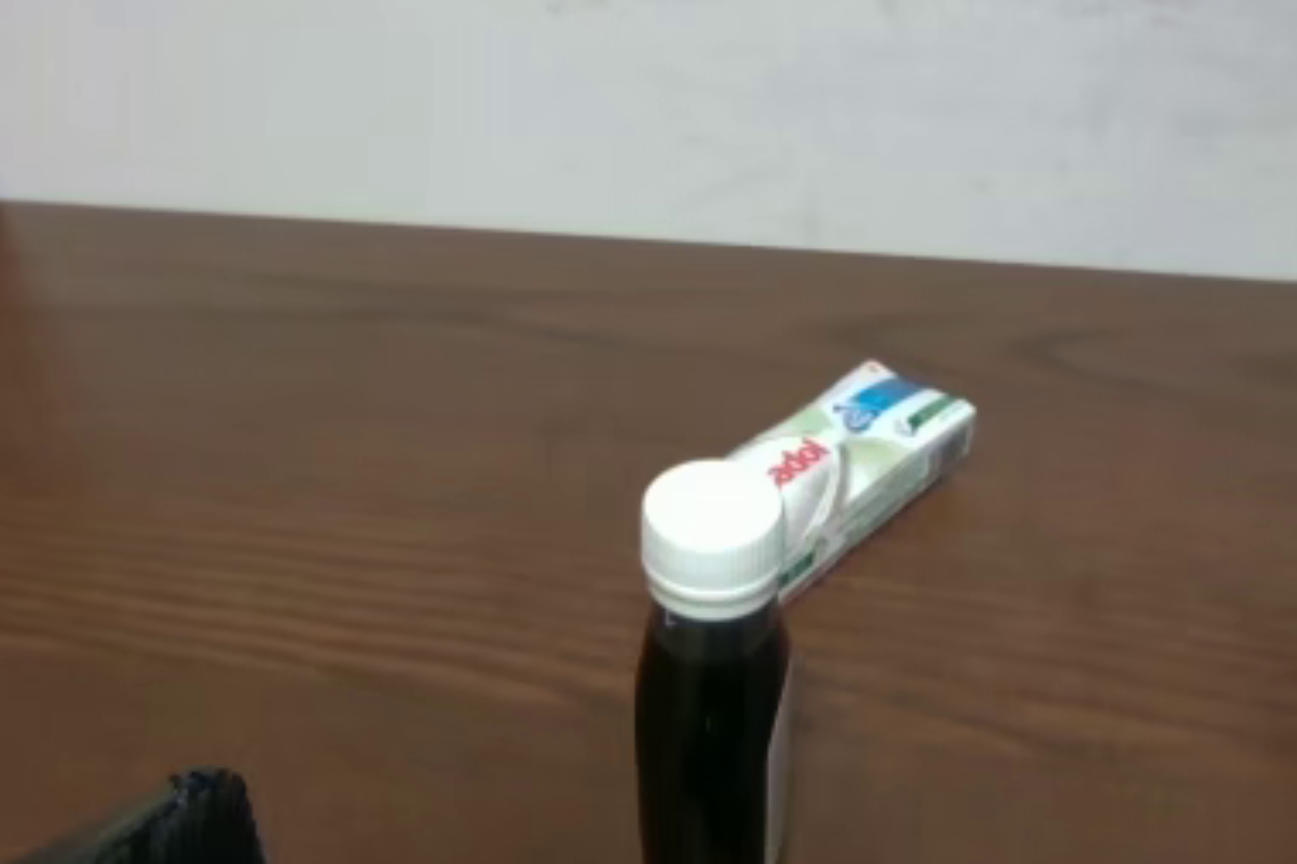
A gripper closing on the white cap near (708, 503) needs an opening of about 0.029 m.
